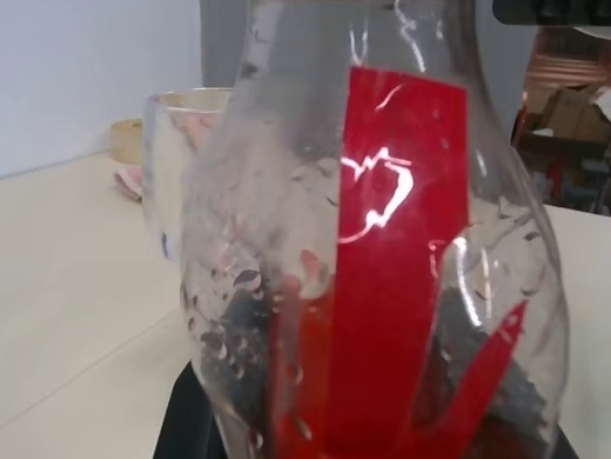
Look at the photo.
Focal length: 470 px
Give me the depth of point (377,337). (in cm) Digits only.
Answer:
6.8
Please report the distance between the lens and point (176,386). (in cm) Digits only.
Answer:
7.1
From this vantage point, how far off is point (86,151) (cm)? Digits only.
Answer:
69.0
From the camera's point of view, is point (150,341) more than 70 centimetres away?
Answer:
no
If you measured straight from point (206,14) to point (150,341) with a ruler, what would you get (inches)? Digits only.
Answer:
27.5
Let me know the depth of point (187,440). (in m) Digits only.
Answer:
0.063
